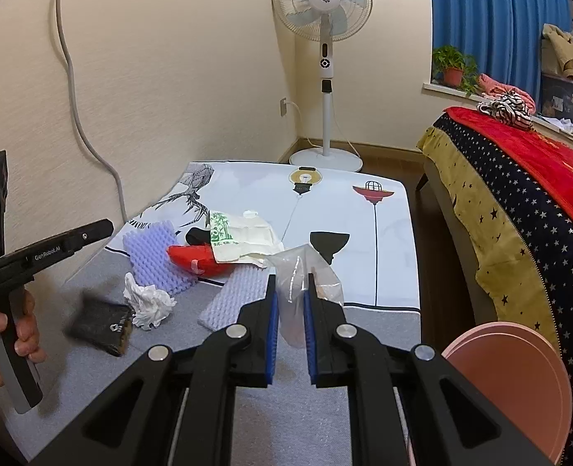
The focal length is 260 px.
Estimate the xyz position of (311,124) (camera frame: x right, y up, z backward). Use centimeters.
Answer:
(15.0, 65.1, -142.8)

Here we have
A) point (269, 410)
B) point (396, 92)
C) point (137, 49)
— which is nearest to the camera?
point (269, 410)

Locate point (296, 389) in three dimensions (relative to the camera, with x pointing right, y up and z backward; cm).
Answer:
(0.9, -14.0, -19.6)

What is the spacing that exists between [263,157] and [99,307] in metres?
0.91

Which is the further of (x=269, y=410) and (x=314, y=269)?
(x=269, y=410)

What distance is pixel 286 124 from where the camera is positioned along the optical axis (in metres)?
1.25

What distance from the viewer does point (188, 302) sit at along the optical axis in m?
0.28

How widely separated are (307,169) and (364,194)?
13.1cm

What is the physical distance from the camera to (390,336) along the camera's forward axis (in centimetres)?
22.8

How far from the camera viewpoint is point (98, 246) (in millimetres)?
345

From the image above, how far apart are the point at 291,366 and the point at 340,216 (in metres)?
0.25

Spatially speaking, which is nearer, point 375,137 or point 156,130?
point 156,130

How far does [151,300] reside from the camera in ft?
0.80

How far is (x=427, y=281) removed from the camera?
2.400 ft

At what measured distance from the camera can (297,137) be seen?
1490 mm

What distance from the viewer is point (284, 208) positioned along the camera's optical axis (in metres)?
0.42

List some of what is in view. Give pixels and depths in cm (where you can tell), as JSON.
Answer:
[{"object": "clear plastic bag", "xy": [303, 277]}, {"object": "red wrapper", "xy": [195, 260], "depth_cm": 27.7}, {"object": "dark packet", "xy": [100, 322], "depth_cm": 23.5}, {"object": "white foam net", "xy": [237, 298]}, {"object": "crumpled white tissue", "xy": [148, 302], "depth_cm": 24.1}, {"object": "fan", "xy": [323, 3], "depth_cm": 71.8}]

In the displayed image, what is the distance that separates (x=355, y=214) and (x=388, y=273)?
12.9 centimetres
